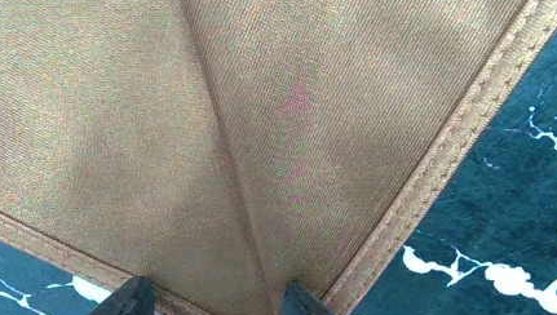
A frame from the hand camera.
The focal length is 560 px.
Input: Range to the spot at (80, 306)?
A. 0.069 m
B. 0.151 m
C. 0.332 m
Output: B
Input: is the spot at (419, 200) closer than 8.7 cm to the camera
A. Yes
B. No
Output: B
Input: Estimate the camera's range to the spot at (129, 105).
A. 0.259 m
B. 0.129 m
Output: B
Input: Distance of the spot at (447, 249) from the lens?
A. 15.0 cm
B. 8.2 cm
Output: A
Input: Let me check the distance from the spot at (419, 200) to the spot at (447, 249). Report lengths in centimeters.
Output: 2.0 cm
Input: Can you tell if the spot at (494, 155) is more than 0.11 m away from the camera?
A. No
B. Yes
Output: B
